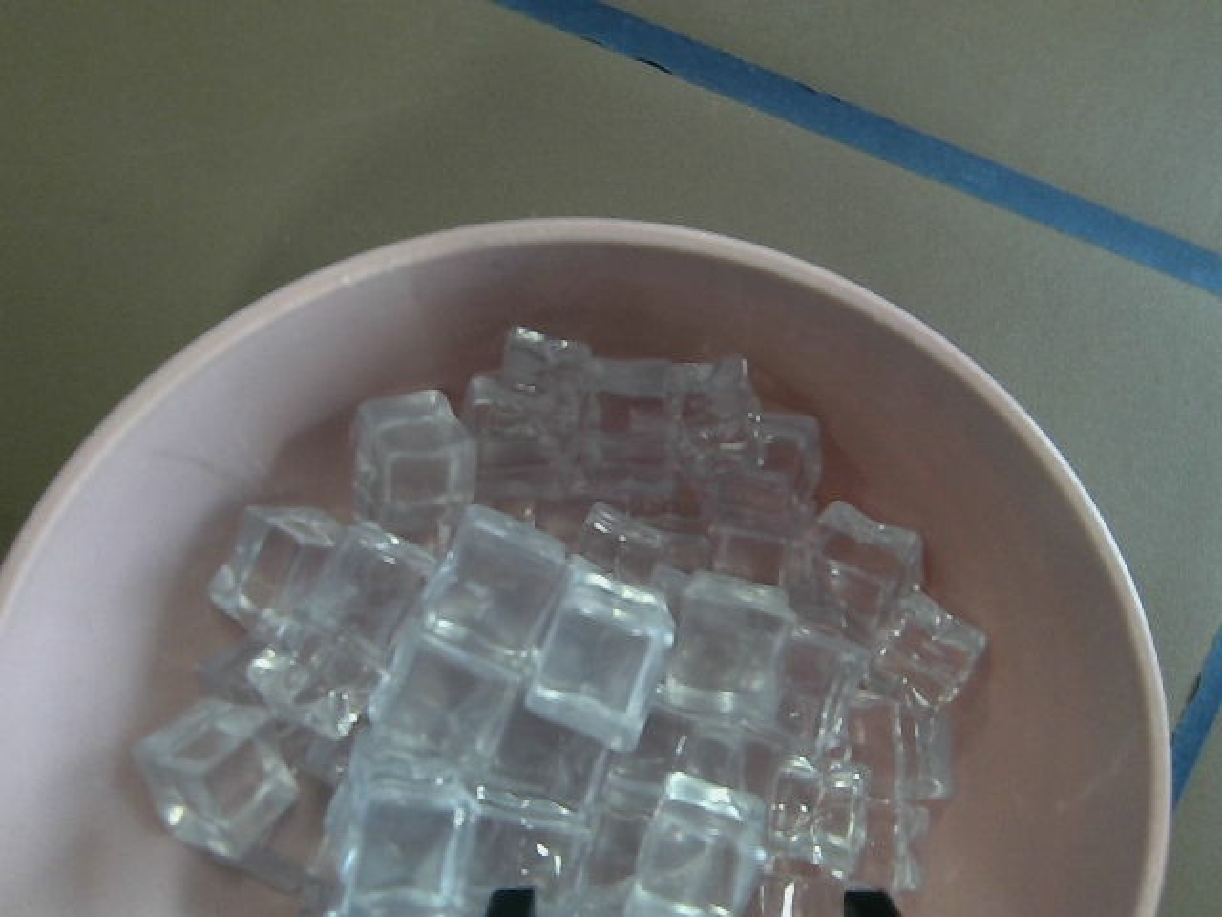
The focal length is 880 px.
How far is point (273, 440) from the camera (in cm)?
17.7
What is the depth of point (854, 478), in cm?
19.7
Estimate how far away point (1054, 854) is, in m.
0.172
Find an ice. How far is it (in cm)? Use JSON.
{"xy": [608, 639], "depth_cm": 17.6}
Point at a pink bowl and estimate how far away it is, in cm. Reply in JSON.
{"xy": [1058, 816], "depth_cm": 17.1}
